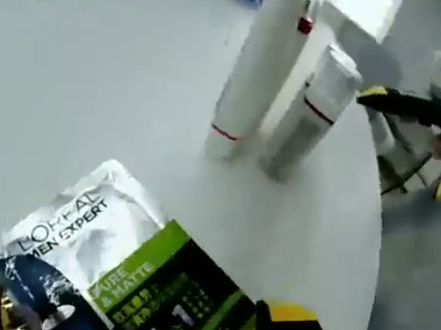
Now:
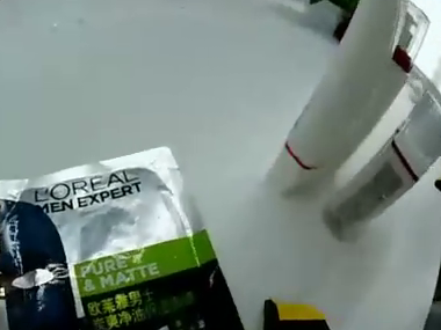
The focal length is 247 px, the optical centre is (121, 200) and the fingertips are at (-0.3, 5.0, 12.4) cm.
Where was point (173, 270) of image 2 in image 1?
[163, 261]
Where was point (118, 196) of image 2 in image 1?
[92, 218]
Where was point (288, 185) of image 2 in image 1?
[224, 153]
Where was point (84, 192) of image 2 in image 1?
[61, 226]
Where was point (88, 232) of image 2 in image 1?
[83, 258]
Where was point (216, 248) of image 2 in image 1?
[187, 230]
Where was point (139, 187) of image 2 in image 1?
[105, 203]
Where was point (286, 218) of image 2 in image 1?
[229, 180]
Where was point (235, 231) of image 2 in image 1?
[194, 207]
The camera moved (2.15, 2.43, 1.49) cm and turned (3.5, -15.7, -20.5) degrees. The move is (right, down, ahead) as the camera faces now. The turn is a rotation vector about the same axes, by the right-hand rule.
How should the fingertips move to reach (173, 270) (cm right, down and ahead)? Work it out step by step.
Match in image 1: (163, 261)
Lens distortion: small
Corrected for the turn = (163, 261) rotated by (-3.5, 15.7, 20.5) degrees = (208, 307)
Shift in y = 307 − 270 = 37 px
Pixels from centre = 307 − 200 = 107 px
Depth = (focal length × move down − pixels from centre × move ahead) ÷ shift = (247 × 2.43 − 107 × 1.49) ÷ 37 = (600.21 − 159.43) ÷ 37 = 440.78 ÷ 37 = 11.9 cm
Right of the camera ≈ 2.6 cm
Down from the camera ≈ 3.5 cm
From the fingertips = (right, down, depth) − fingertips = (2.6, 3.5, 11.9) − (-0.3, 5.0, 12.4) = (2.9, -1.5, -0.5) cm
If I closed now, would that point be between the fingertips? maybe
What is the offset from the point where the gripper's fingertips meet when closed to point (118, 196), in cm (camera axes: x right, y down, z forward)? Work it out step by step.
Match in image 1: (92, 218)
Lens distortion: small
Corrected for the turn = (92, 218) rotated by (-3.5, 15.7, 20.5) degrees = (151, 234)
Shift in y = 234 − 196 = 38 px
Pixels from centre = 234 − 200 = 34 px
Depth = (focal length × move down − pixels from centre × move ahead) ÷ shift = (247 × 2.43 − 34 × 1.49) ÷ 38 = (600.21 − 50.66) ÷ 38 = 549.55 ÷ 38 = 14.5 cm
Right of the camera = (x − centre x) × depth ÷ focal length = (118 − 121) × 14.5 ÷ 247 = -0.2 cm
Down from the camera = (y − centre y) × depth ÷ focal length = (196 − 200) × 14.5 ÷ 247 = -0.2 cm
From the fingertips = (right, down, depth) − fingertips = (-0.2, -0.2, 14.5) − (-0.3, 5.0, 12.4) = (0.1, -5.2, 2.1) cm
If I closed now, would that point be between the fingertips? no
